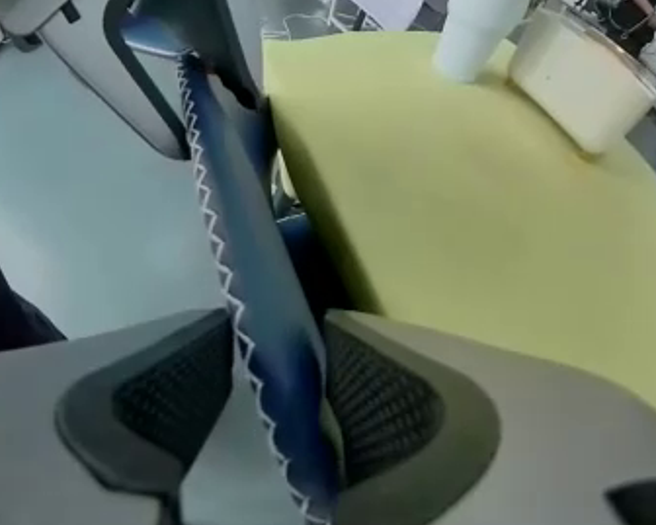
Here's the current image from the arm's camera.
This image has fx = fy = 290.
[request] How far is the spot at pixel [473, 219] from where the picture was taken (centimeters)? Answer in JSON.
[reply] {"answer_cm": 27.0}
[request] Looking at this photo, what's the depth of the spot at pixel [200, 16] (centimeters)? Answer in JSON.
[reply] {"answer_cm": 11.6}
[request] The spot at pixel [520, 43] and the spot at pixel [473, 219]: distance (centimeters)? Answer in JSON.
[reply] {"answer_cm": 33.1}
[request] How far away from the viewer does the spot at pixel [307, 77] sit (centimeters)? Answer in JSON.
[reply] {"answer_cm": 30.9}
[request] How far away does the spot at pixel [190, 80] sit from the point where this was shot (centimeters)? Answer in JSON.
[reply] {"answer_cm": 13.6}
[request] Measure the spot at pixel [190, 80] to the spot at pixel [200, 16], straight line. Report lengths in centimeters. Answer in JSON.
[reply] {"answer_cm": 3.9}
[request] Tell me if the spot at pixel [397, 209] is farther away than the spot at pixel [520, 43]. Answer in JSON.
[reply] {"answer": false}
